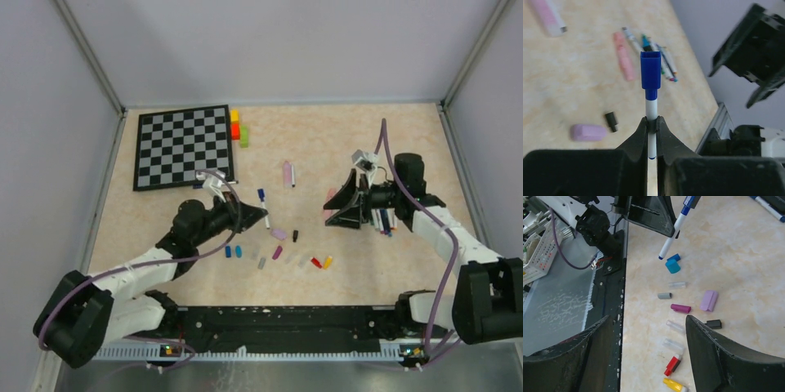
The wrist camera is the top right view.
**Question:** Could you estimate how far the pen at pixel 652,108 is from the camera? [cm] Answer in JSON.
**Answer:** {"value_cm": 13.3}

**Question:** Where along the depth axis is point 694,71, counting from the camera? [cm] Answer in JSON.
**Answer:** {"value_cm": 65.4}

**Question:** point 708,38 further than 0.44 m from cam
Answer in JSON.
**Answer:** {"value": true}

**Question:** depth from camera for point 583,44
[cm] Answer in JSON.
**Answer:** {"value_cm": 31.0}

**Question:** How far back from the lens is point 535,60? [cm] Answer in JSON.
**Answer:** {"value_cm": 24.0}

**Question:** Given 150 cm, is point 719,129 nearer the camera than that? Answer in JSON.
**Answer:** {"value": true}

